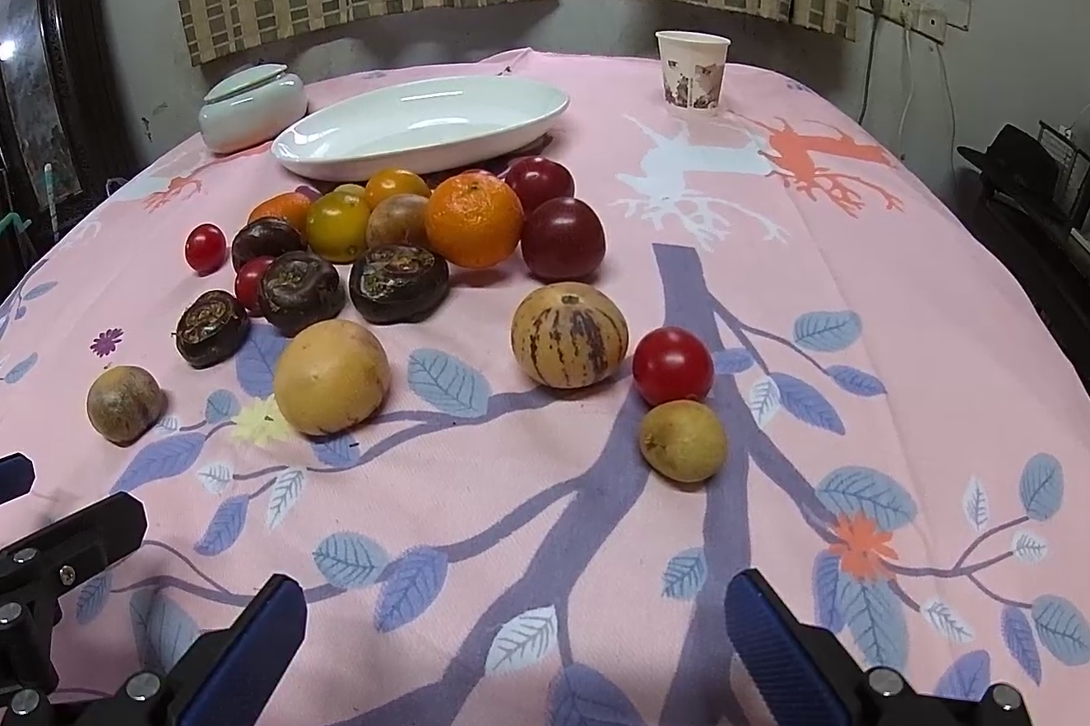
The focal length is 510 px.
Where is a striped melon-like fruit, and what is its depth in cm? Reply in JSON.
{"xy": [567, 331], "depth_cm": 16.7}
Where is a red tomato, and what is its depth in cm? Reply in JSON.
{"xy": [672, 365], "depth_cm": 16.8}
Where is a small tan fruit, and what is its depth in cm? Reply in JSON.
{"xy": [681, 435], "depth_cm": 14.8}
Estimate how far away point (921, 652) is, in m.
0.11
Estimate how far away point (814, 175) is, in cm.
29.9
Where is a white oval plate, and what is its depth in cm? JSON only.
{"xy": [443, 123], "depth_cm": 40.2}
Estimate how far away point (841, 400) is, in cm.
17.8
